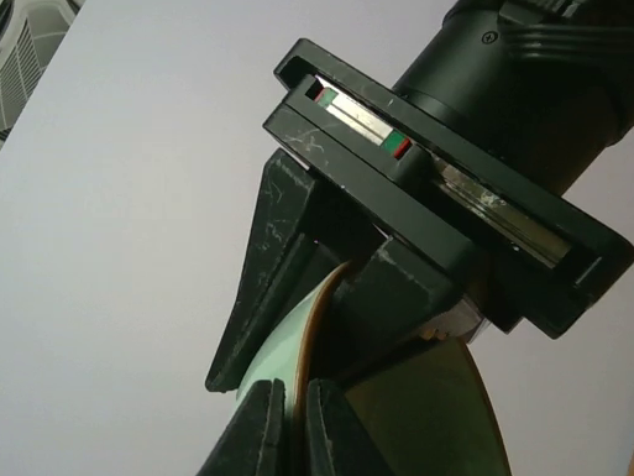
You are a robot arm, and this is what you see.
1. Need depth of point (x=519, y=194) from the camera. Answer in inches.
around 4.1 inches
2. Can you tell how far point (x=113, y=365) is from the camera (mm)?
around 617 millimeters
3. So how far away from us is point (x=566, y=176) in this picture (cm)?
around 12.8 centimeters
